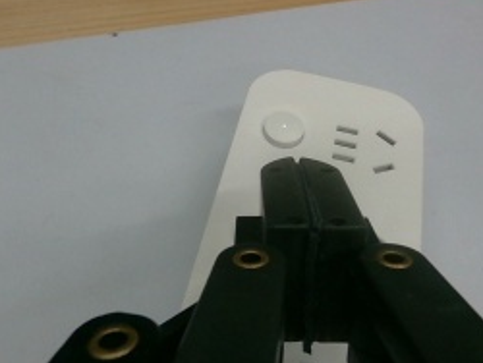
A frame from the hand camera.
Point to the strip, then give the depth in millimetres.

[379, 126], 154 mm

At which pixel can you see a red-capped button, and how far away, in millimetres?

not in the image

Where in the image do you see the round button, and how far from the camera (in millimetres)?

[284, 128], 148 mm

